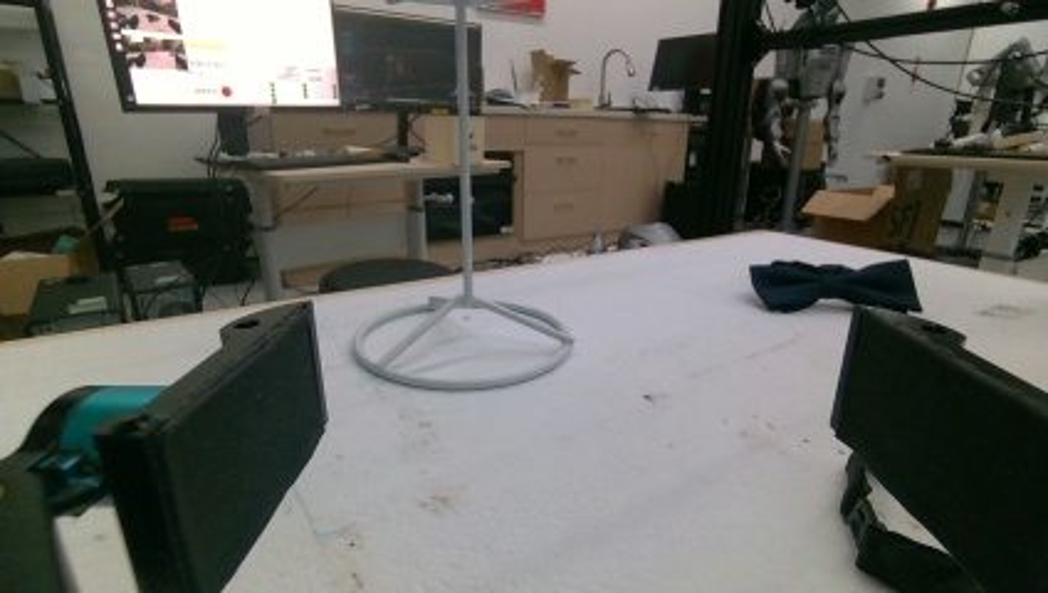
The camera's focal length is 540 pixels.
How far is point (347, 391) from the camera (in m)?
0.280
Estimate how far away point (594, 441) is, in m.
0.240
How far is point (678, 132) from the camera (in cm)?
342.0
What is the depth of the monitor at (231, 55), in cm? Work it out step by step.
Physical span ≈ 57.4 cm
Edges: (112, 55), (334, 55)
Span in the image = 334 − 112 = 222 px
Depth = focal length × physical span ÷ span in the image = 540 × 57.4 ÷ 222 = 139.6 cm
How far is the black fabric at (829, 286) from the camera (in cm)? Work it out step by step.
Physical span ≈ 12.0 cm
Edges: (755, 288), (913, 285)
Span in the image = √((913 − 755)² + (288 − 285)²) = 158 px
Depth = focal length × physical span ÷ span in the image = 540 × 12.0 ÷ 158 = 41.0 cm
